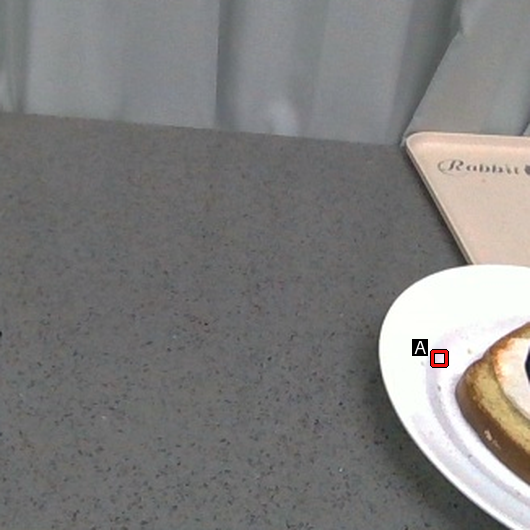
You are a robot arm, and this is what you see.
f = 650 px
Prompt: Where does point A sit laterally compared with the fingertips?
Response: Looks like 148mm to the right.

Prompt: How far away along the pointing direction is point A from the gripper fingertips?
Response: Close to 235mm.

